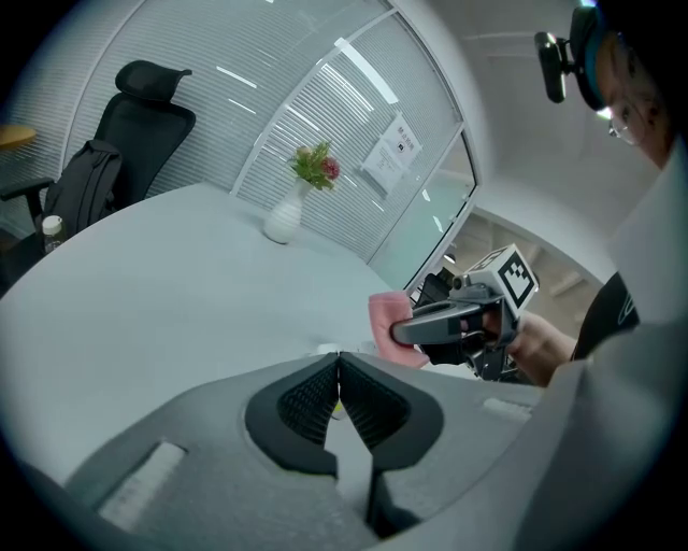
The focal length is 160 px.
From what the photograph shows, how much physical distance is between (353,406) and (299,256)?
45.7 cm

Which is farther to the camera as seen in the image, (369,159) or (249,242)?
(369,159)

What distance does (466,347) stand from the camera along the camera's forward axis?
0.173 m

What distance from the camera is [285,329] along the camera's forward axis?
21.7 centimetres

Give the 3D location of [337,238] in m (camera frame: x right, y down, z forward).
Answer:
(-0.044, -0.248, 1.130)

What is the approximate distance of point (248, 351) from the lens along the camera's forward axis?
0.509 ft

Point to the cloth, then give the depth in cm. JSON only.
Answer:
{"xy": [386, 318], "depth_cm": 18.5}

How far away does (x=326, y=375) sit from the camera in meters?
0.086

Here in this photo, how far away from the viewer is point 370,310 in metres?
0.192

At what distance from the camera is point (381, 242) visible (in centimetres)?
137.5

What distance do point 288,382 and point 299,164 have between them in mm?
483

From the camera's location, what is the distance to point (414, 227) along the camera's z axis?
1.620m

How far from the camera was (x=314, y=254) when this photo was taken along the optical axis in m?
0.602

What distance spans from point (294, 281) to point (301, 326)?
0.131 metres

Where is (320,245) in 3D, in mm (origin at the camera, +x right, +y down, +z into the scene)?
(-110, -136, 790)

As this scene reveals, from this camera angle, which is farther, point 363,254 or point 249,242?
point 363,254

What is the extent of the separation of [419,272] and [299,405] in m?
2.168

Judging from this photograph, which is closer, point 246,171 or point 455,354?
point 455,354
